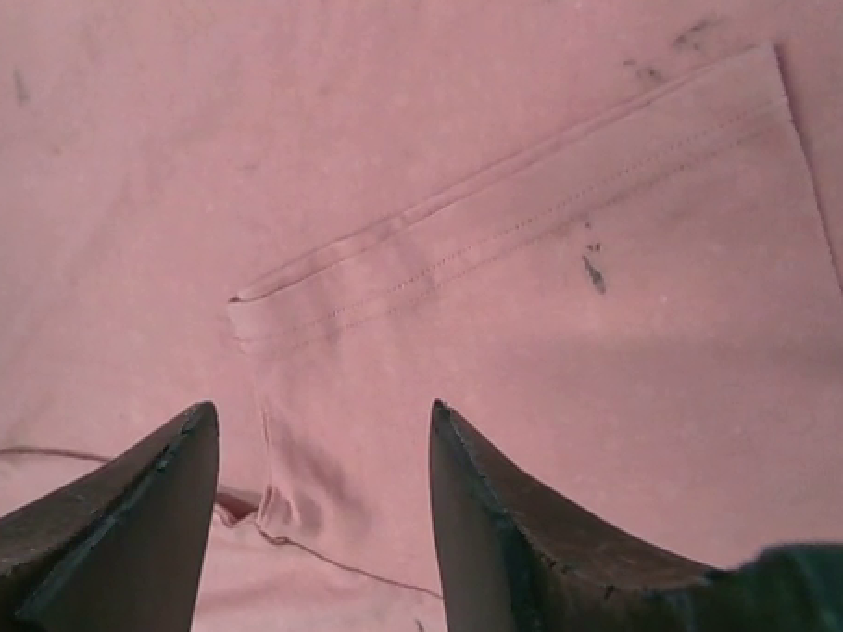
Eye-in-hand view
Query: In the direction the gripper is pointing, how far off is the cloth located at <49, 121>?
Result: 17.3 cm ahead.
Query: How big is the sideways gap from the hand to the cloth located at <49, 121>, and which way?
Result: 11.8 cm to the left.
